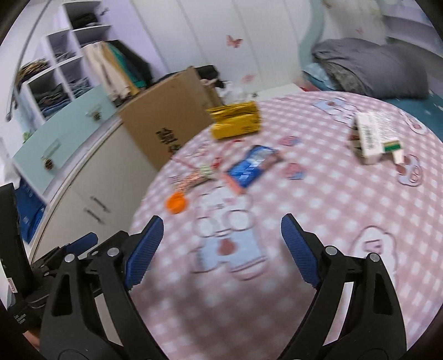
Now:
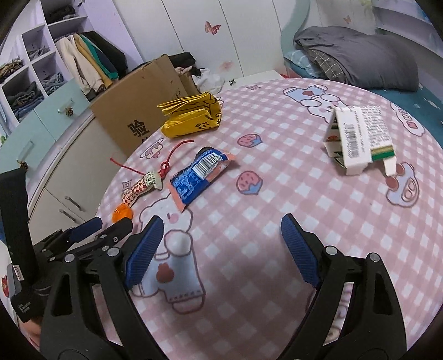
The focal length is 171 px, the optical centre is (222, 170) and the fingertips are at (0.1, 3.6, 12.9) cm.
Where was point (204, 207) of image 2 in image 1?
[260, 190]
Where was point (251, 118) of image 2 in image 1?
[287, 123]
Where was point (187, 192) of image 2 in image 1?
[248, 178]
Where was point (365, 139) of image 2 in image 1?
[377, 135]
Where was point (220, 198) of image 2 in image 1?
[271, 184]
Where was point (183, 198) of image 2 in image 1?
[244, 183]
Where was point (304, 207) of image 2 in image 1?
[338, 185]
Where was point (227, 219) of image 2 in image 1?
[280, 198]
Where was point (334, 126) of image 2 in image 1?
[354, 128]
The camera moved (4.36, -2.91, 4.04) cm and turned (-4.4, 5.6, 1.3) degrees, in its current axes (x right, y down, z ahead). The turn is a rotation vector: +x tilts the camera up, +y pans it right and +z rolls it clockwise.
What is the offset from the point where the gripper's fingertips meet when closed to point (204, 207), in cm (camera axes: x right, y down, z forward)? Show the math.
Same point in image 1: (260, 190)
Lens distortion: small
Corrected for the turn = (260, 190) rotated by (4.4, -5.6, -1.3) degrees = (243, 176)
Parallax in x = 243 - 204 = 39 px
Pixels from centre = 243 - 222 = 21 px
Depth = (focal length * move right - pixels from centre * move ahead) / parallax = (171 * 4.36 - 21 * 4.04) / 39 = (745.56 - 84.84) / 39 = 660.72 / 39 = 16.9 cm
Right of the camera = (x - centre x) * depth / focal length = (204 - 222) * 16.9 / 171 = -1.8 cm
Down from the camera = (y - centre y) * depth / focal length = (207 - 170) * 16.9 / 171 = 3.7 cm
Offset = (right, down, depth) - fingertips = (-1.8, 3.7, 16.9) - (0.1, 3.6, 12.9) = (-1.9, 0.1, 4.0) cm
If I closed now, would that point be between the fingertips? no
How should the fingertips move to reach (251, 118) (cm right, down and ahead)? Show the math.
Same point in image 1: (287, 123)
Lens distortion: too large to triangulate
Depth: about 24.8 cm
Right of the camera: about 4.4 cm
Down from the camera: about -7.9 cm
Offset = (right, down, depth) - fingertips = (4.4, -7.9, 24.8) - (0.1, 3.6, 12.9) = (4.3, -11.5, 11.9) cm
If I closed now, would that point be between the fingertips? no
